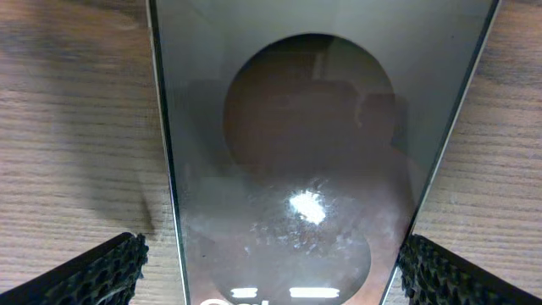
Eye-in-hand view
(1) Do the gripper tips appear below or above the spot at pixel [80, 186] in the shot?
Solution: below
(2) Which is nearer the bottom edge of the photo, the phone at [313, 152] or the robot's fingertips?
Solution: the robot's fingertips
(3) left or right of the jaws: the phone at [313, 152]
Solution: right
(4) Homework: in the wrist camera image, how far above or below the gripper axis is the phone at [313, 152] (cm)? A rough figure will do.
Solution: up by 3
